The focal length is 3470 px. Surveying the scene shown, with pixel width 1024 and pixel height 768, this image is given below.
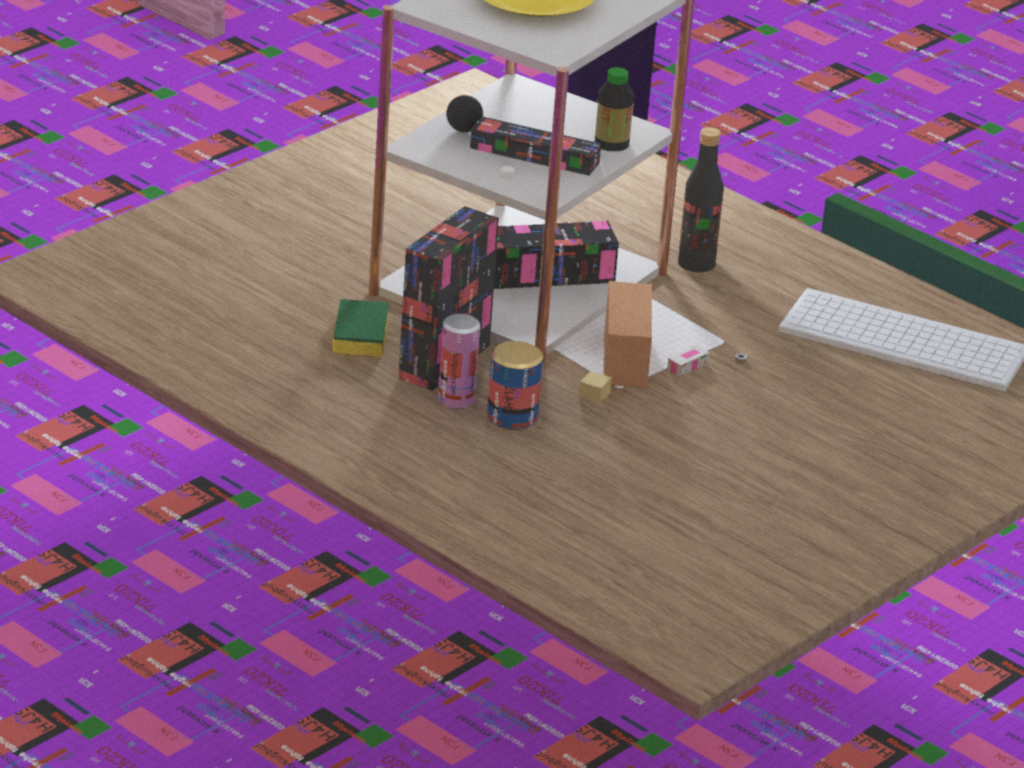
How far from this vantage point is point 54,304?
17.047 feet

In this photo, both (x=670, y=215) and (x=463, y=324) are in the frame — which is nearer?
(x=463, y=324)

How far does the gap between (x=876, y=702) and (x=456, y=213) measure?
1.290 m

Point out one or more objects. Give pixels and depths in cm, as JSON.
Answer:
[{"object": "sponge", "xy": [361, 328], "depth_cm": 513.5}, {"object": "can", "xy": [514, 385], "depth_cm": 493.3}]

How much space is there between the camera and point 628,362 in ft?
16.651

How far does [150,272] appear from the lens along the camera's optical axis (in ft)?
17.378

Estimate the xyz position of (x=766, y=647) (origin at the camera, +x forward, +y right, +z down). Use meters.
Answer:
(4.557, 0.335, 0.346)

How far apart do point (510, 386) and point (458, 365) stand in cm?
8.8

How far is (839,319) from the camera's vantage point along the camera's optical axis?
527.6 cm

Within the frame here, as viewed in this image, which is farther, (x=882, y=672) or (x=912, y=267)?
(x=912, y=267)

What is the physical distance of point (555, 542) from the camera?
4.736m

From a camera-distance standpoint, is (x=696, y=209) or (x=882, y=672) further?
(x=882, y=672)

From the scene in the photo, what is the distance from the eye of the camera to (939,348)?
522.1 centimetres

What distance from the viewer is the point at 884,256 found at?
682.2cm

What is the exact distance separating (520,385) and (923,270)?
200.6 centimetres

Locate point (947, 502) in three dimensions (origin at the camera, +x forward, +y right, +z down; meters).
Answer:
(4.887, 0.614, 0.167)

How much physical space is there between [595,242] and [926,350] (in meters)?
0.528

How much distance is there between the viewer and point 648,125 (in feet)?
17.328
